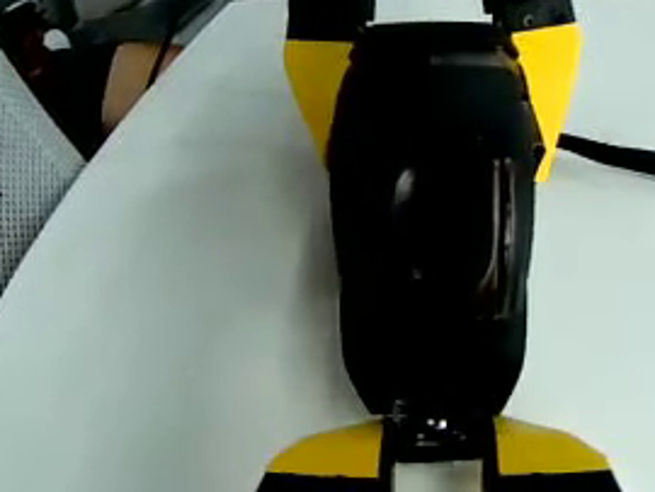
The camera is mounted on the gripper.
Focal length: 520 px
camera to the spot at pixel (243, 76) distance pls
No need to be exact.
Answer:
30 cm
Tell me if the case at pixel (430, 224) is beyond 6.6 cm from the camera. Answer yes or no.
Answer:
Yes
How much farther away does the spot at pixel (52, 139) sit than the spot at pixel (631, 420)? No need to be exact.
Answer:
13 cm
camera to the spot at pixel (578, 444) distance pls
No need to be exact.
Answer:
9 cm
Which lies at a shorter distance from the camera: the spot at pixel (270, 56) or the spot at pixel (61, 241)?
Answer:
The spot at pixel (61, 241)
For this image, determine the depth of the spot at pixel (44, 330). No need to be exact.
Answer:
18 cm
